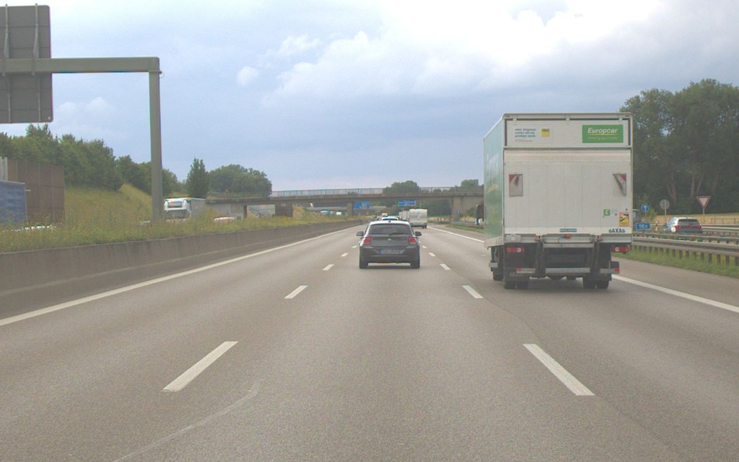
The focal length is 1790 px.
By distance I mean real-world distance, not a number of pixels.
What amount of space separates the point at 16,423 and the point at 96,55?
176 feet

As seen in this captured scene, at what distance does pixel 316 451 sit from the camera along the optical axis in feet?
37.4

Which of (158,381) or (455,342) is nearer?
(158,381)

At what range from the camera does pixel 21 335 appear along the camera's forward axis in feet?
73.6

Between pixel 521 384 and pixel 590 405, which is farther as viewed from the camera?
pixel 521 384

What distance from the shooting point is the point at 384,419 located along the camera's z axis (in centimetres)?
1315

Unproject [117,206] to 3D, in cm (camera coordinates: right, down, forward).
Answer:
(-727, -71, 5189)

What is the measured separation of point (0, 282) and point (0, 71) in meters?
40.0

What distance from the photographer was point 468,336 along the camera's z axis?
22.0 m

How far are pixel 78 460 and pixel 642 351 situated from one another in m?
9.96

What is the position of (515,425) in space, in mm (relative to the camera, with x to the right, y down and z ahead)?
(1054, 1386, 12856)

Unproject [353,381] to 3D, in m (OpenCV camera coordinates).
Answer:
(-0.14, 1.35, 16.22)

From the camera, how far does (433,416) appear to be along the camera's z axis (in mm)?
13465

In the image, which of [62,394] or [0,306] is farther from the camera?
[0,306]

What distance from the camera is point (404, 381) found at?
16195 mm

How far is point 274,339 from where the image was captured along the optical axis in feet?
69.5

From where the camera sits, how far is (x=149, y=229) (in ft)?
151

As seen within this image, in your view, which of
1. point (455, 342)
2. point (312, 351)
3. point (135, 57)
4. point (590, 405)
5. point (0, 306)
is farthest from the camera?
point (135, 57)

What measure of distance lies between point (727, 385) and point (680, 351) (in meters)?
3.96

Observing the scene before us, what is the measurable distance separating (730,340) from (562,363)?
3965 mm

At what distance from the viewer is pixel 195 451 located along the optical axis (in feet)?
37.4

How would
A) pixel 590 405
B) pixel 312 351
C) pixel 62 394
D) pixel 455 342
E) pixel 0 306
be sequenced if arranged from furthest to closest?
pixel 0 306 > pixel 455 342 > pixel 312 351 > pixel 62 394 > pixel 590 405

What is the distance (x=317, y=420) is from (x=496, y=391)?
8.40ft
